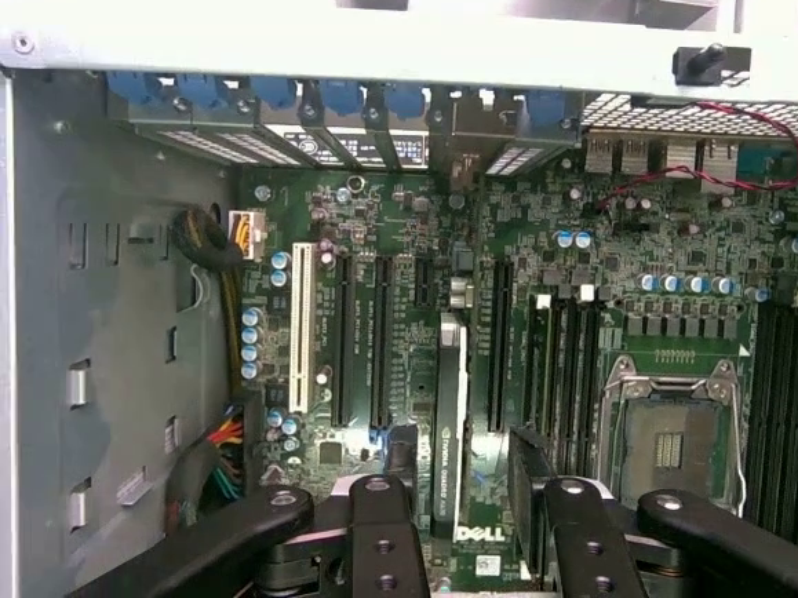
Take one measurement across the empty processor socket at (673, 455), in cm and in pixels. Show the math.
True span ≈ 5.3 cm
Edge pixels: (625, 451), (720, 460)
Apparent span = √((720 - 625)² + (460 - 451)²) = 95 px
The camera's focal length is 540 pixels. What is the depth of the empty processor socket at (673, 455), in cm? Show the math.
Depth = focal length × true span / apparent span = 540 × 5.3 / 95 = 30.1 cm
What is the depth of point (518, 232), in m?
0.285
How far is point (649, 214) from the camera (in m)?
0.285
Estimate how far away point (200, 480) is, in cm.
22.5
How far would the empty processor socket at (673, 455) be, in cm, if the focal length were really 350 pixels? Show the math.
Depth = focal length × true span / apparent span = 350 × 5.3 / 95 = 19.5 cm
